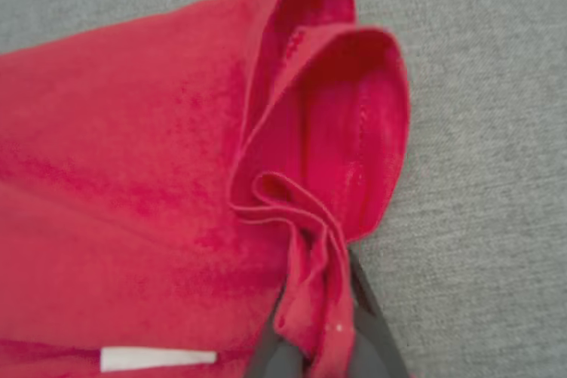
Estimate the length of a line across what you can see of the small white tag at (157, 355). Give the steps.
Real span ~ 2.8 cm
Edges: (100, 360), (212, 351)
Span in the image = sqrt((212 - 100)**2 + (360 - 351)**2) = 112 px
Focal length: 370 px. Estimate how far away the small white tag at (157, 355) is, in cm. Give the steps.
Distance = focal length * real span / span in the image = 370 * 2.8 / 112 = 9.2 cm
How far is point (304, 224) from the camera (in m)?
0.084
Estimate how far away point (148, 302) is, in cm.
9.0
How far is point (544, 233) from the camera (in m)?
0.095
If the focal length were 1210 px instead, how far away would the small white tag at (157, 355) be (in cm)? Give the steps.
Distance = focal length * real span / span in the image = 1210 * 2.8 / 112 = 30.2 cm
